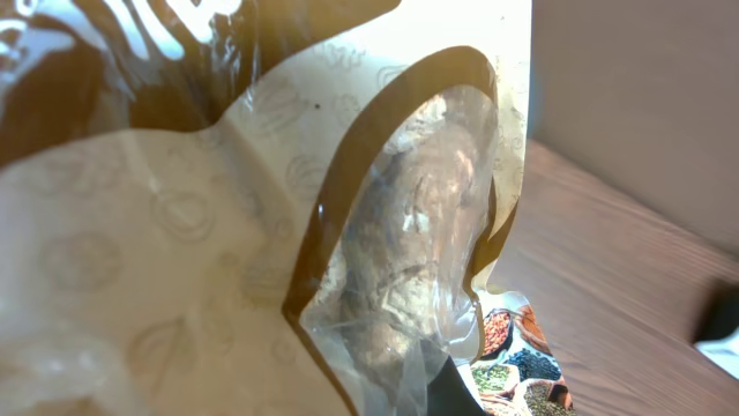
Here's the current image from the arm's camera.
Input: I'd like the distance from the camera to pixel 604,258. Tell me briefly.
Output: About 52.3 centimetres.
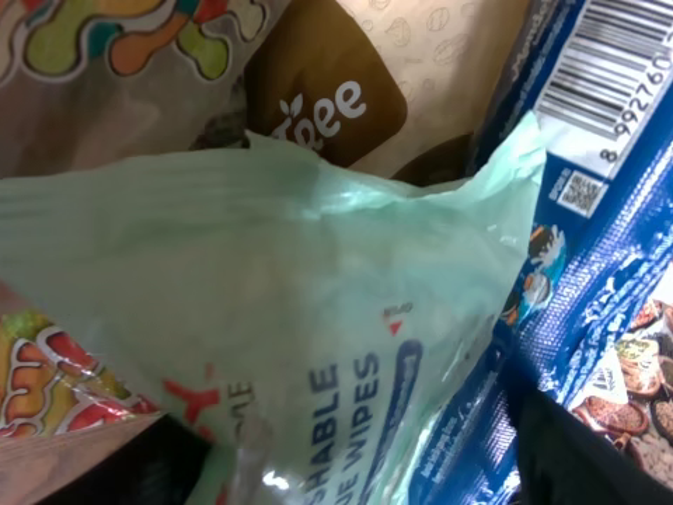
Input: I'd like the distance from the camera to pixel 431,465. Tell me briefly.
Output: About 10.0 centimetres.
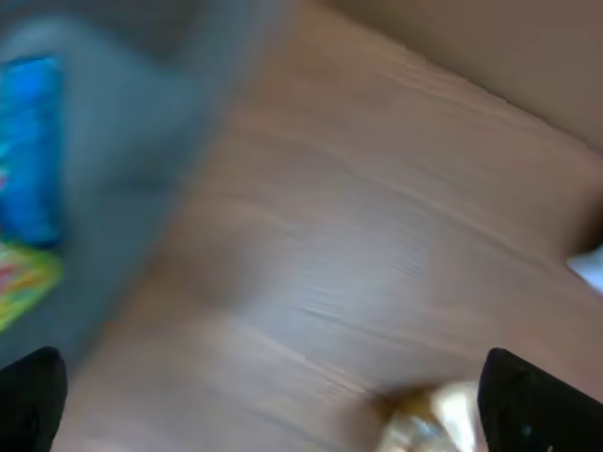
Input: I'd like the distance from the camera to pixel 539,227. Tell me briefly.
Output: About 51.2 centimetres.
